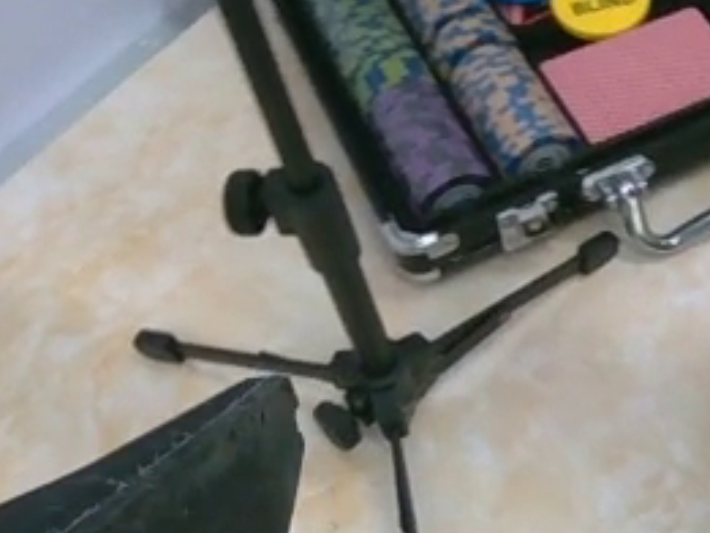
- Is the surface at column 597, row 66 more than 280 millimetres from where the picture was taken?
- Yes.
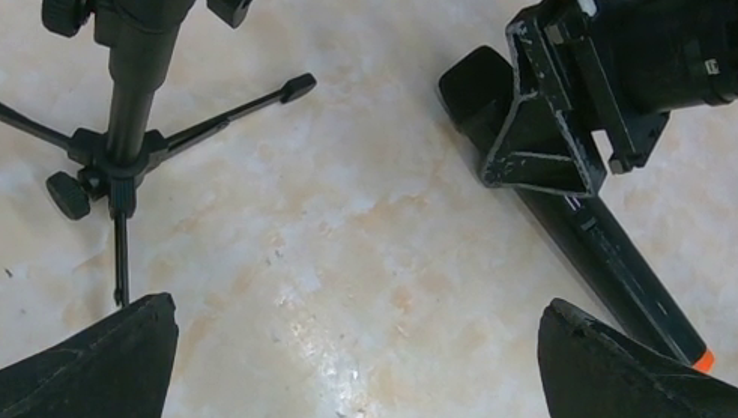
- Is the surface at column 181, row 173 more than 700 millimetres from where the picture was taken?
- No.
